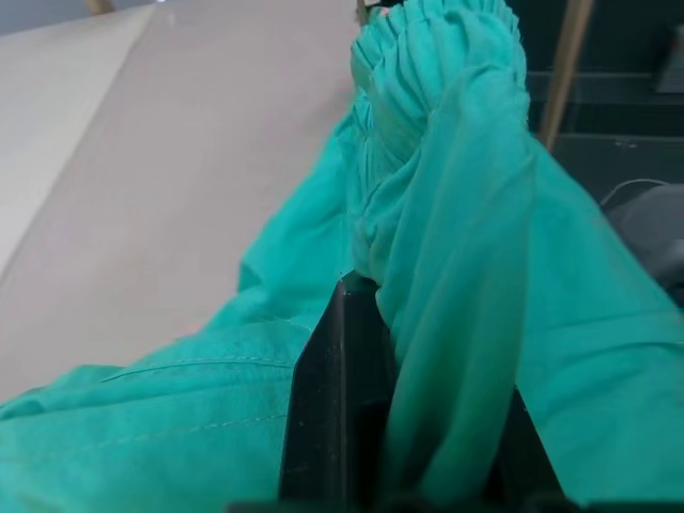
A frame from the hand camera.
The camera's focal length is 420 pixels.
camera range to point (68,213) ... 32.3 cm
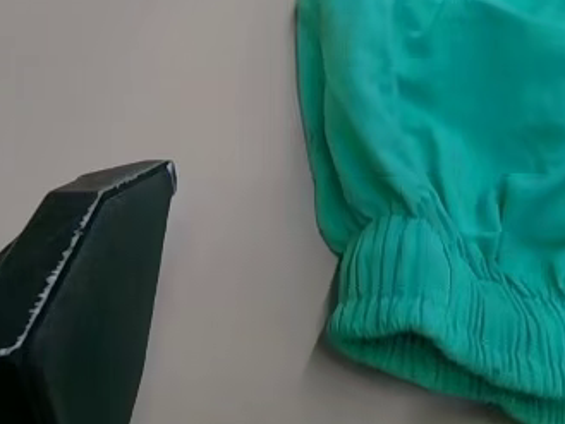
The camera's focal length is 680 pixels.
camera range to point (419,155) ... 16.2 cm
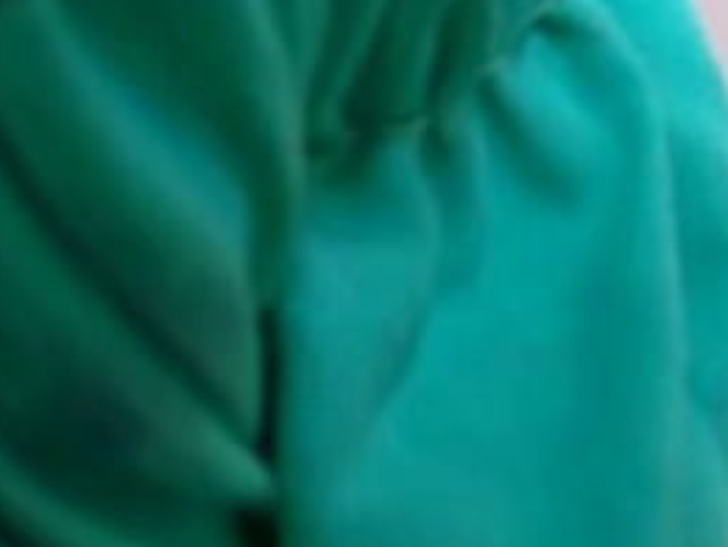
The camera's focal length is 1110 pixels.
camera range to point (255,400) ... 7.3 cm
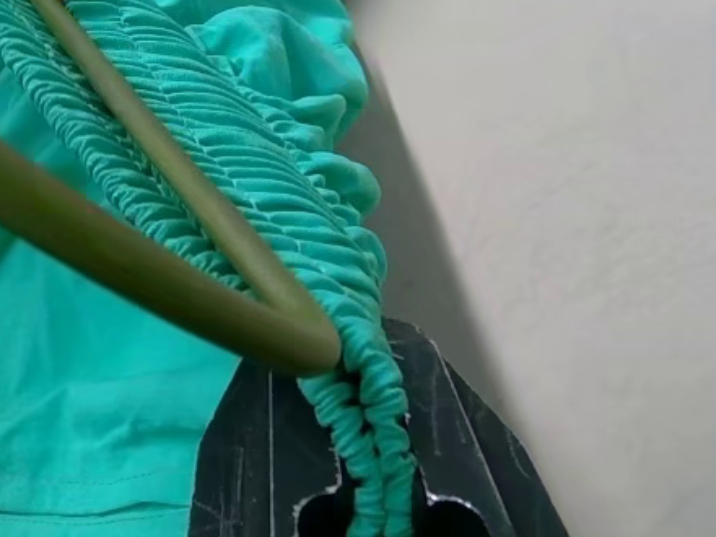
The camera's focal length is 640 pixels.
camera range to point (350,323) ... 7.0 cm
